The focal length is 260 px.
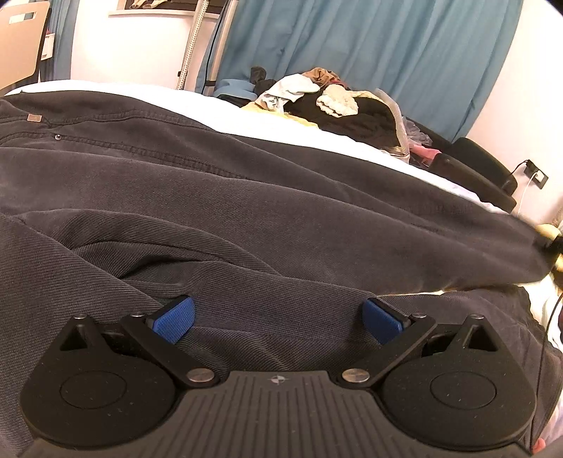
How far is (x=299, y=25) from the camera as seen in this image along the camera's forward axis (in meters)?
1.004

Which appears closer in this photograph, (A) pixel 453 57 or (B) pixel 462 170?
(B) pixel 462 170

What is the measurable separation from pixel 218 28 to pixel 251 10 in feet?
1.061

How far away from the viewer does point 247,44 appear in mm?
1059

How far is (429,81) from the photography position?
120.6cm

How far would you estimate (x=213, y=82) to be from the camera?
934mm

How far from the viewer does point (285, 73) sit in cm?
119.4

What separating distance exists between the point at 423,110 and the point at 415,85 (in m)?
0.181

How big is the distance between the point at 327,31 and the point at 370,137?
674 millimetres

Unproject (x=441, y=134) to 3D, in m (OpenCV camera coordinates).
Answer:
(1.106, -0.693, 1.459)

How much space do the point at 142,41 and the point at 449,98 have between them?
186.9 cm

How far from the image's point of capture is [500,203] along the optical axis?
904mm

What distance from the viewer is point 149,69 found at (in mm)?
1095

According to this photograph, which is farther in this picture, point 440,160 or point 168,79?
point 168,79

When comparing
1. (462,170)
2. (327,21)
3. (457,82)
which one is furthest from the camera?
(457,82)

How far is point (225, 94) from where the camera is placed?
1009 mm

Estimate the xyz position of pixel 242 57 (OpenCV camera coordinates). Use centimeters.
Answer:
(-18.7, -90.1, 110.6)
